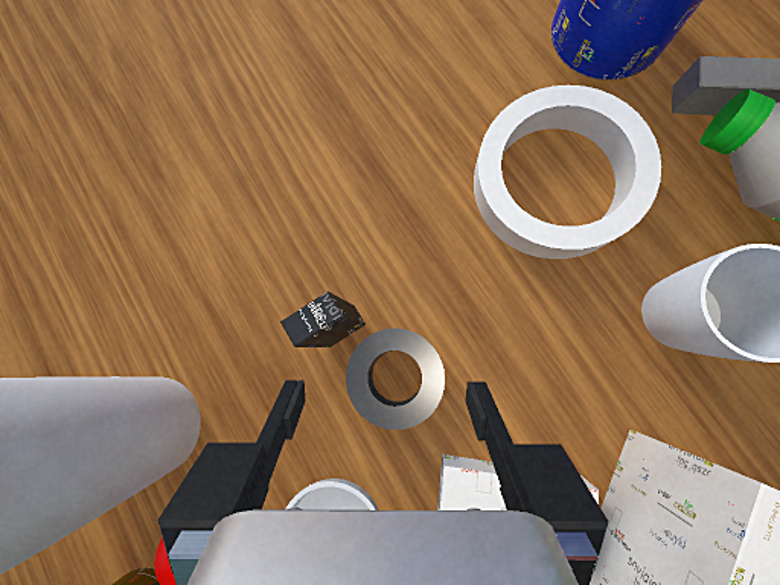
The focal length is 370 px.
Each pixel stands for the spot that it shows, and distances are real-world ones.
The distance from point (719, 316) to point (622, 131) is 122 millimetres.
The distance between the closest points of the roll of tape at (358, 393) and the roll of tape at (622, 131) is 81 millimetres.
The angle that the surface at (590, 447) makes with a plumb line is 90 deg.
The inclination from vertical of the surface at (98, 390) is 4 deg.
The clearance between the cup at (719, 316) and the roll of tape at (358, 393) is 121 millimetres.
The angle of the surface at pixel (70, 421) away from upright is 3 deg.
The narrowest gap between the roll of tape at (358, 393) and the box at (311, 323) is 9 millimetres.
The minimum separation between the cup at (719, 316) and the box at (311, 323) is 164 millimetres.
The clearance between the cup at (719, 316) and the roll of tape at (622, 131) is 33 millimetres.
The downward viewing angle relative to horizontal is 80 deg.
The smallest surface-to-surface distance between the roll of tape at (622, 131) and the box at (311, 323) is 102 millimetres.
